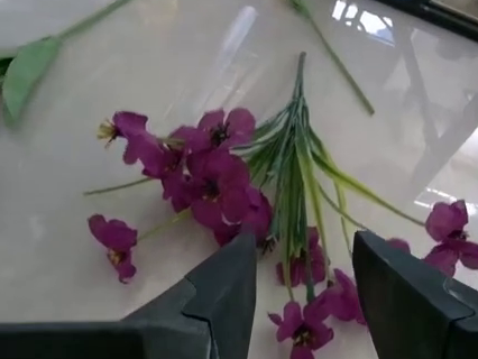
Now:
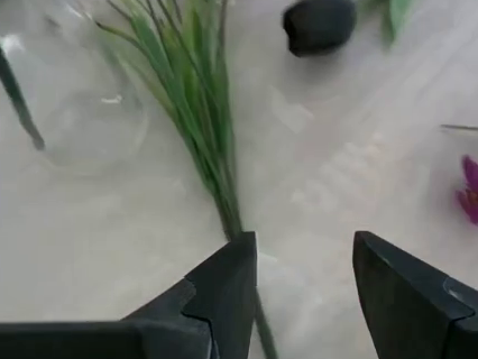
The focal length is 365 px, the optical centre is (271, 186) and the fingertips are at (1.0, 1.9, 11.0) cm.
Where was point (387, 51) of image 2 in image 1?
[16, 132]
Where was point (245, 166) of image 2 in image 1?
out of view
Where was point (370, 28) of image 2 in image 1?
out of view
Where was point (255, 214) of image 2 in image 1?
out of view
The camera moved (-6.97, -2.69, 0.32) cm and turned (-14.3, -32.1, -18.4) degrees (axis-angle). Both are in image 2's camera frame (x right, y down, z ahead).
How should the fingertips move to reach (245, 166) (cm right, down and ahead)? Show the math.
Same point in image 1: out of view, so can't triangulate
Depth by eye: about 19.1 cm
Right of the camera = (x - centre x) * depth / focal length = (245 - 271) * 19.1 / 365 = -1.4 cm
Down from the camera = (y - centre y) * depth / focal length = (166 - 186) * 19.1 / 365 = -1.0 cm
From the fingertips = (right, down, depth) - fingertips = (-1.4, -1.0, 19.1) - (1.0, 1.9, 11.0) = (-2.4, -2.9, 8.1) cm
If I closed now, would that point be between the fingertips? no
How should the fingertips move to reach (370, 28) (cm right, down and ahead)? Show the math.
Same point in image 1: out of view, so can't triangulate
Depth by eye: about 23.4 cm
Right of the camera = (x - centre x) * depth / focal length = (370 - 271) * 23.4 / 365 = 6.3 cm
Down from the camera = (y - centre y) * depth / focal length = (28 - 186) * 23.4 / 365 = -10.1 cm
From the fingertips = (right, down, depth) - fingertips = (6.3, -10.1, 23.4) - (1.0, 1.9, 11.0) = (5.3, -12.0, 12.4) cm
If I closed now, would that point be between the fingertips? no
